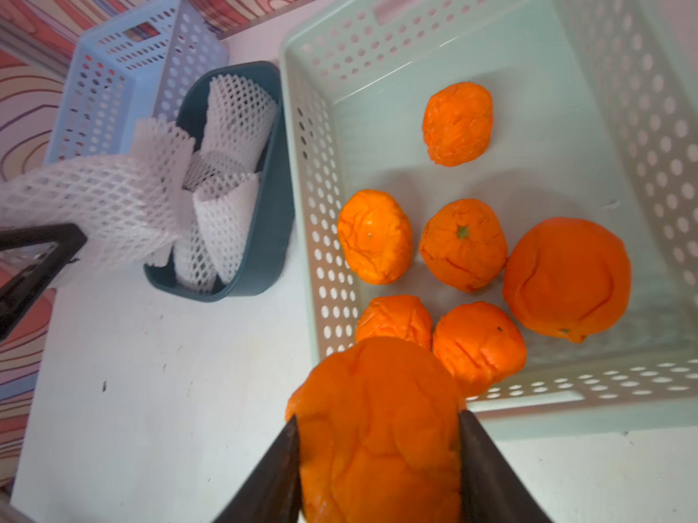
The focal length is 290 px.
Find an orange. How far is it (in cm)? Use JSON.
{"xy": [377, 405], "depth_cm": 7.5}
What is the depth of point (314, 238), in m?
0.245
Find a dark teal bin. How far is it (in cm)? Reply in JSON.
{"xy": [261, 267], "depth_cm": 30.2}
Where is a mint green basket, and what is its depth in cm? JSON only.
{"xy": [604, 149], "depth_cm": 23.2}
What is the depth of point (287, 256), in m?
0.339
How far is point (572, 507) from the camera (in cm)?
20.7
